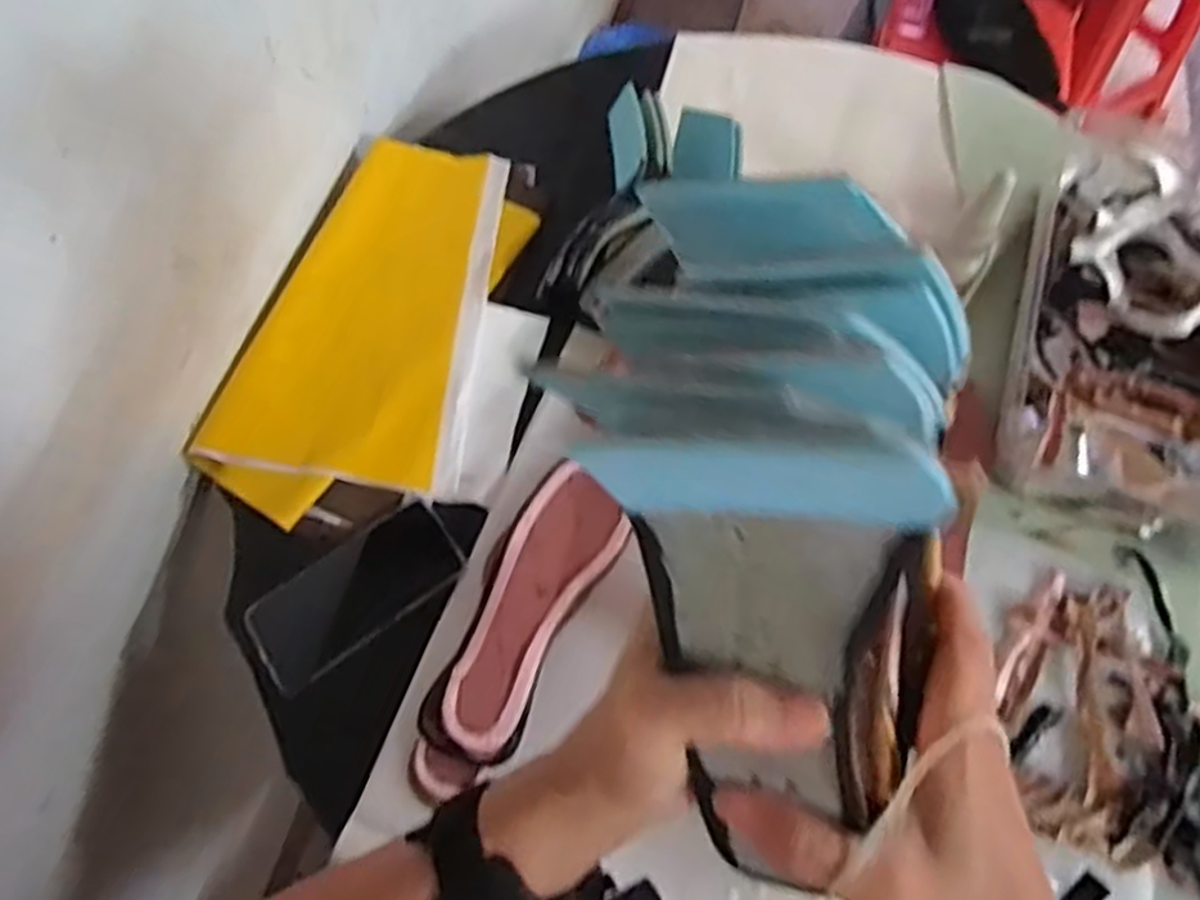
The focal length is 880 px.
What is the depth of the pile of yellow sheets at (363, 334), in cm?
82.9
